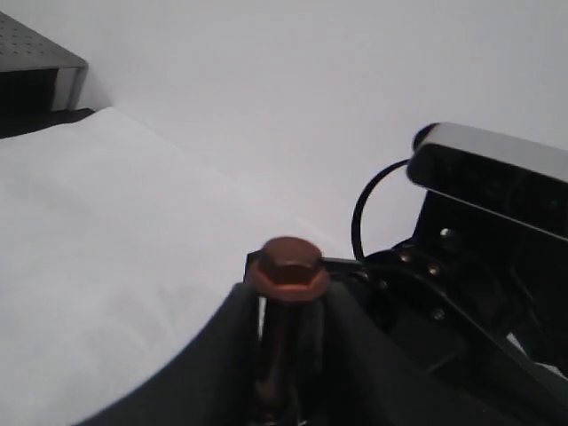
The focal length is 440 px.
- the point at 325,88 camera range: 61.2cm.
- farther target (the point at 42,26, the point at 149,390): The point at 42,26.
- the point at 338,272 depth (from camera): 19.3cm.
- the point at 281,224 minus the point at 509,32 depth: 15.3cm.
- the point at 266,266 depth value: 10.2cm.
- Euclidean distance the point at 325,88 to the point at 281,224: 21.4cm.
